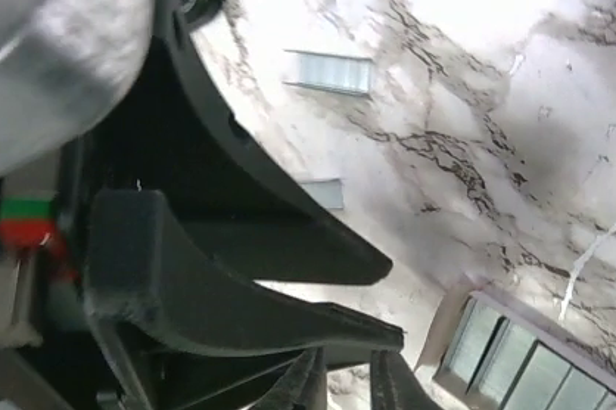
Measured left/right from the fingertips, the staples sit 9 mm left.
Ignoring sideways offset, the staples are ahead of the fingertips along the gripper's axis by 122 mm.
